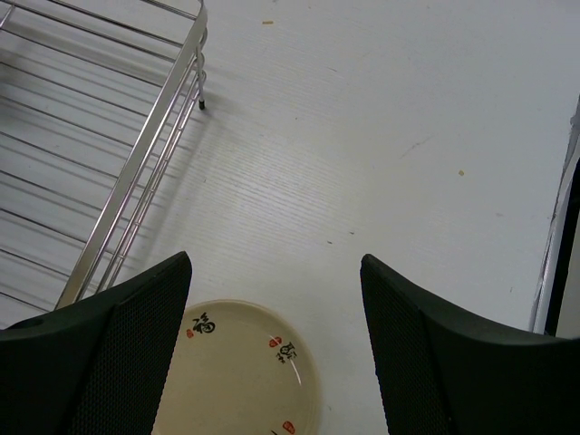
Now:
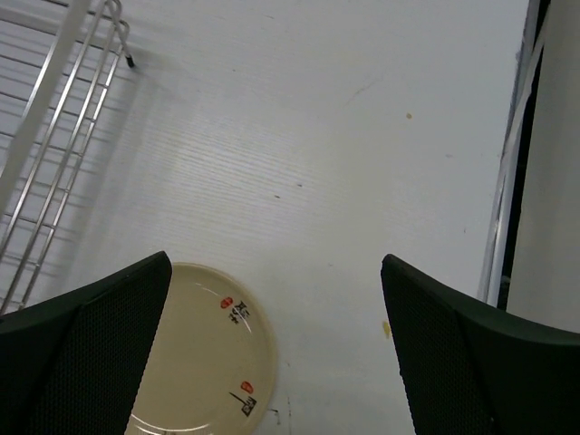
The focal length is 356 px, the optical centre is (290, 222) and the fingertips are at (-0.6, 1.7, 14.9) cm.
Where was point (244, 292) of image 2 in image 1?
[293, 333]
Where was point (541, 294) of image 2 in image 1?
out of view
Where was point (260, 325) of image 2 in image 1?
[306, 367]
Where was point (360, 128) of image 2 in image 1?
[413, 181]
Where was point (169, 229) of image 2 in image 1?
[225, 265]
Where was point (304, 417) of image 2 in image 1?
out of view
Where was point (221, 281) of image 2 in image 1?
[272, 321]
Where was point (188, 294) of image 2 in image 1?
[240, 330]
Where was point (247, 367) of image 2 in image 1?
[291, 407]
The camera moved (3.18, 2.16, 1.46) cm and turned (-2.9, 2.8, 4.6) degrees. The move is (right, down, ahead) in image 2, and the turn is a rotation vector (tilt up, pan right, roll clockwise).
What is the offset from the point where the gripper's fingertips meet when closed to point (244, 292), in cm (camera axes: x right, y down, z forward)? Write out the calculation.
In image 1: (293, 333)
Lens distortion: small
Without the rotation = (293, 333) rotated by (2.9, -2.8, -4.6) degrees = (284, 314)
Parallax in x = 284 - 244 = 40 px
Pixels from centre = 284 - 290 = -6 px
Depth = (focal length * move right - pixels from centre * move ahead) / parallax = (356 * 3.18 - (-6) * 1.46) / 40 = (1132.08 - (-8.76)) / 40 = 1140.84 / 40 = 28.5 cm
Right of the camera = (x - centre x) * depth / focal length = (244 - 290) * 28.5 / 356 = -3.7 cm
Down from the camera = (y - centre y) * depth / focal length = (292 - 222) * 28.5 / 356 = 5.6 cm
From the fingertips = (right, down, depth) - fingertips = (-3.7, 5.6, 28.5) - (-0.6, 1.7, 14.9) = (-3.1, 3.9, 13.6) cm
Between the fingers? no
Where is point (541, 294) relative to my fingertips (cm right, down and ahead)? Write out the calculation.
In image 1: out of view, so can't triangulate
Depth by eye ≈ 29.8 cm
Right of the camera ≈ 21.3 cm
Down from the camera ≈ 6.1 cm
From the fingertips = (right, down, depth) - fingertips = (21.3, 6.1, 29.8) - (-0.6, 1.7, 14.9) = (21.9, 4.4, 14.9) cm
Between the fingers? no
